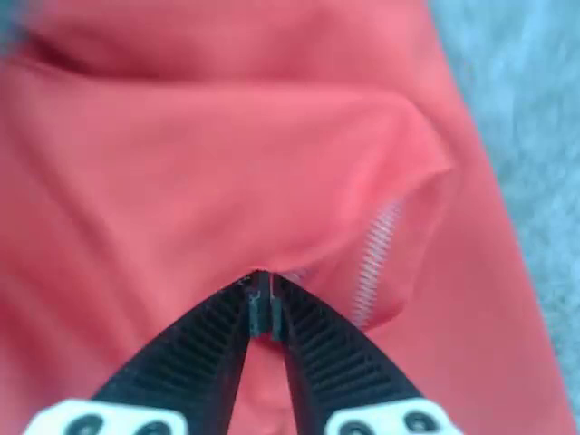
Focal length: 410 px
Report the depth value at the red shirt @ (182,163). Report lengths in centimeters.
12.1
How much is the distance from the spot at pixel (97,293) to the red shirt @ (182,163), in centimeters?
5.5
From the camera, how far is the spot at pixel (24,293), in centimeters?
13.5
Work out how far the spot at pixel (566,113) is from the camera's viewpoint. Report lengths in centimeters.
12.0
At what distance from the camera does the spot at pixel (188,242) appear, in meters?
0.130
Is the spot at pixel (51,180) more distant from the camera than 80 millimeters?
yep
